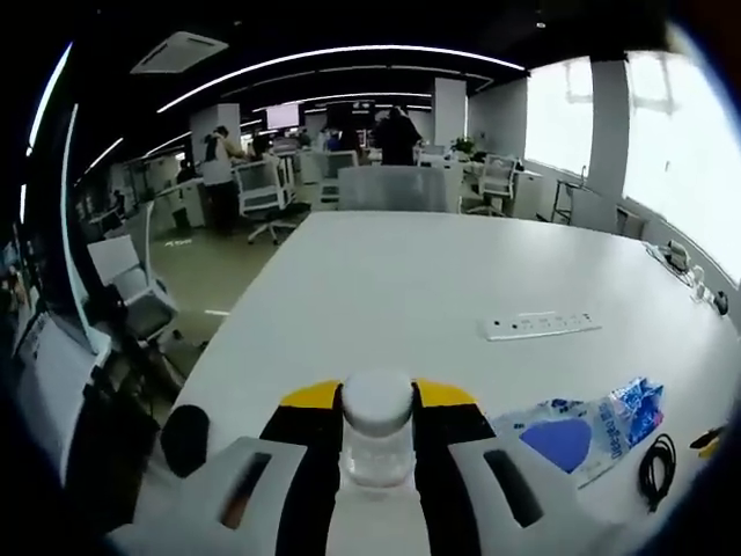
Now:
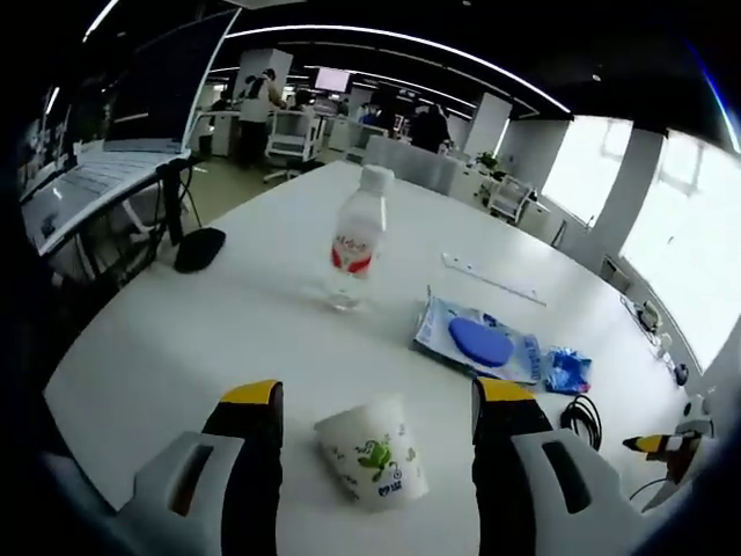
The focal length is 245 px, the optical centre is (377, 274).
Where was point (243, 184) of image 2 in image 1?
[230, 254]
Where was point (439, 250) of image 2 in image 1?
[473, 316]
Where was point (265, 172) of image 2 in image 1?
[248, 230]
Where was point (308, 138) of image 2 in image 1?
[278, 185]
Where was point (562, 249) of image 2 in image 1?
[574, 220]
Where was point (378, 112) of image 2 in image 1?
[339, 133]
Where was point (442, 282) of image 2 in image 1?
[494, 372]
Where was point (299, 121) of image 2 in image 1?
[263, 170]
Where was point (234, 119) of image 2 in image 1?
[200, 187]
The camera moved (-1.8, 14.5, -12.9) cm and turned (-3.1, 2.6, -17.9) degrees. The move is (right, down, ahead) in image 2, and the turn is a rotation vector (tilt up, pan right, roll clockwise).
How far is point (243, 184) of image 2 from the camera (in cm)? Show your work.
In image 1: (230, 254)
Lens distortion: too large to triangulate
Estimated depth ≈ 242.9 cm
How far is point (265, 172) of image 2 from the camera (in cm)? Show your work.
In image 1: (248, 230)
Lens distortion: too large to triangulate
Estimated depth ≈ 291.0 cm
